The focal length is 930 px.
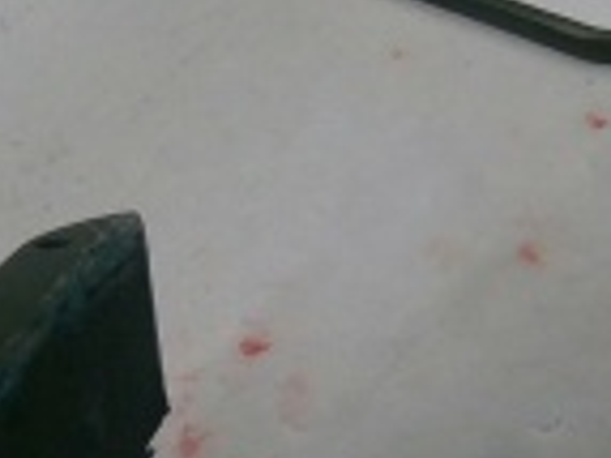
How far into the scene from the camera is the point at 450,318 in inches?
5.54

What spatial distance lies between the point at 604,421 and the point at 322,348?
0.045m

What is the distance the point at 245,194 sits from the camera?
0.549 feet

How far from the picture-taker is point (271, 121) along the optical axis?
0.177m

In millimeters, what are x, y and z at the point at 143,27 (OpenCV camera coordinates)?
(-32, -41, 203)

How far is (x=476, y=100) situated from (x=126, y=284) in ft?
0.274

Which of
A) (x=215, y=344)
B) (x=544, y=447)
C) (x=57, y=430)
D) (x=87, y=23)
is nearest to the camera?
(x=57, y=430)

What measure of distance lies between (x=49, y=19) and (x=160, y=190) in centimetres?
6.1

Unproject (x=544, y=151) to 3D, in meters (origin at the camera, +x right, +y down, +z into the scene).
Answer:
(0.041, -0.013, 0.155)

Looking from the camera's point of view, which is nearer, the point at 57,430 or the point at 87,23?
the point at 57,430

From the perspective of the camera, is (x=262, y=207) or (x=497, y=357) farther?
(x=262, y=207)

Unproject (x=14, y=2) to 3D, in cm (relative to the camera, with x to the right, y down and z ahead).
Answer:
(-6.3, -4.9, 22.0)

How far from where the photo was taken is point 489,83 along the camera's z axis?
168mm

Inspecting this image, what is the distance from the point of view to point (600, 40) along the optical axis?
162mm

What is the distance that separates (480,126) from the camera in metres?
0.162

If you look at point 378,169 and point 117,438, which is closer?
point 117,438

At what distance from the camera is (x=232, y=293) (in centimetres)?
15.5

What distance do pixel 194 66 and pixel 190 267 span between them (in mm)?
49

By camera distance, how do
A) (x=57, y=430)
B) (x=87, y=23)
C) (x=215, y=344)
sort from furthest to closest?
(x=87, y=23), (x=215, y=344), (x=57, y=430)

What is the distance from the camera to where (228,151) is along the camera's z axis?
6.90 inches

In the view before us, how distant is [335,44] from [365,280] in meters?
0.056

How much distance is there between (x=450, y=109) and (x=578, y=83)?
0.023 m

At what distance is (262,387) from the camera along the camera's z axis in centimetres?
14.3
